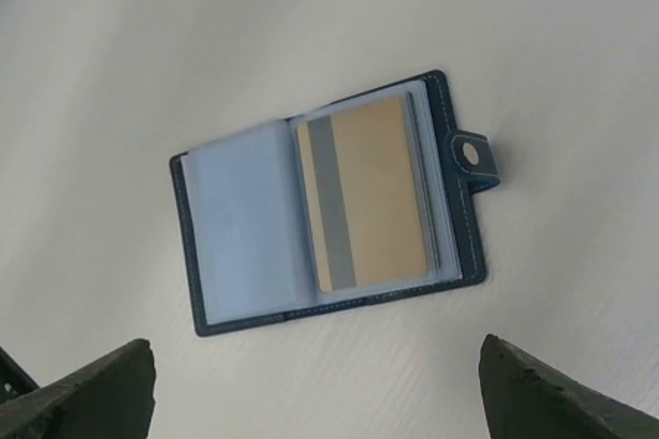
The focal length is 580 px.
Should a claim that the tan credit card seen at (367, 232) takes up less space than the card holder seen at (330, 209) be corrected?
no
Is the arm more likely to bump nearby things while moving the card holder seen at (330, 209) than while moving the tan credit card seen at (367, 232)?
yes
